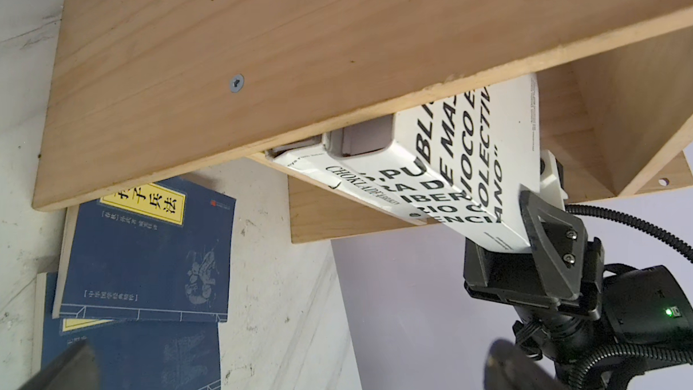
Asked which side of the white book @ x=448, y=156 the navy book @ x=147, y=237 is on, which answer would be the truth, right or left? Left
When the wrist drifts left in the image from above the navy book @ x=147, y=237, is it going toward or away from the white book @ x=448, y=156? Away from
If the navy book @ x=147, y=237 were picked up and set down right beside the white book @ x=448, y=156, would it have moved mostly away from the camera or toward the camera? Toward the camera
